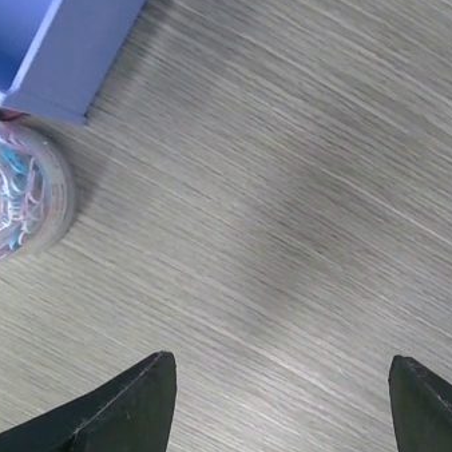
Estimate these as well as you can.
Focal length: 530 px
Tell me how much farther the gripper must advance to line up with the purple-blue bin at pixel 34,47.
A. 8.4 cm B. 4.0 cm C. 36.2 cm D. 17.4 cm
A. 8.4 cm
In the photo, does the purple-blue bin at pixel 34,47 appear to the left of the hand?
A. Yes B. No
A. Yes
